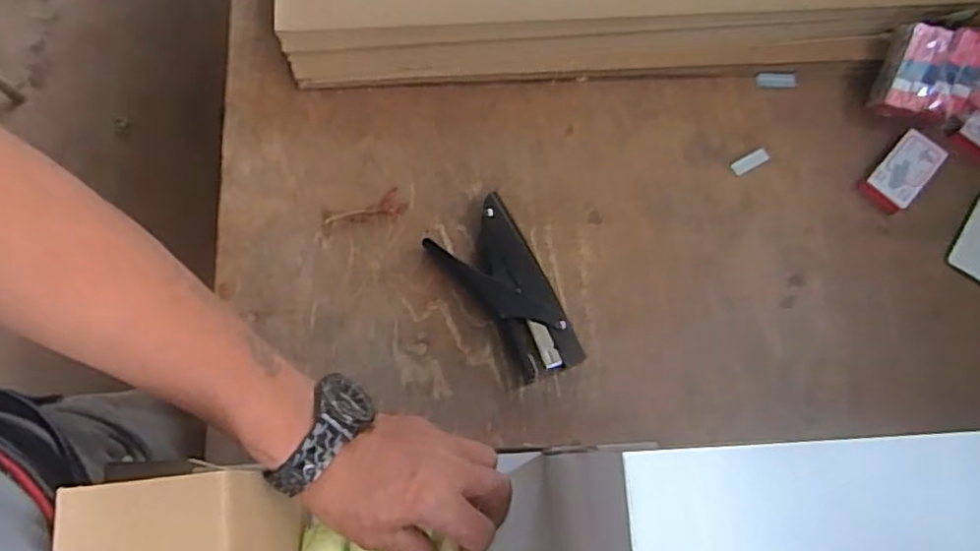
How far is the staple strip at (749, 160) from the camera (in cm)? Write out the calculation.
Opposite edges: (732, 171), (767, 152)
Physical size ≈ 3.6 cm
Size in pixels = √((767 - 732)² + (171 - 152)²) = 40 px
Focal length ≈ 650 px
Distance from the camera = focal length × physical size / size in pixels = 650 × 3.6 / 40 = 58.5 cm
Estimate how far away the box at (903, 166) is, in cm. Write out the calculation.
Opposite edges: (932, 140), (877, 205)
Physical size ≈ 7.4 cm
Size in pixels = √((932 - 877)² + (205 - 140)²) = 85 px
Distance from the camera = focal length × physical size / size in pixels = 650 × 7.4 / 85 = 56.6 cm
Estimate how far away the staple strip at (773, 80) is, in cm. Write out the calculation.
Opposite edges: (755, 80), (796, 80)
Physical size ≈ 3.8 cm
Size in pixels = 796 - 755 = 41 px
Distance from the camera = focal length × physical size / size in pixels = 650 × 3.8 / 41 = 60.2 cm
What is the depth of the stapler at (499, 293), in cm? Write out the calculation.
Opposite edges: (481, 208), (584, 359)
Physical size ≈ 14.8 cm
Size in pixels = √((584 - 481)² + (359 - 208)²) = 183 px
Distance from the camera = focal length × physical size / size in pixels = 650 × 14.8 / 183 = 52.6 cm
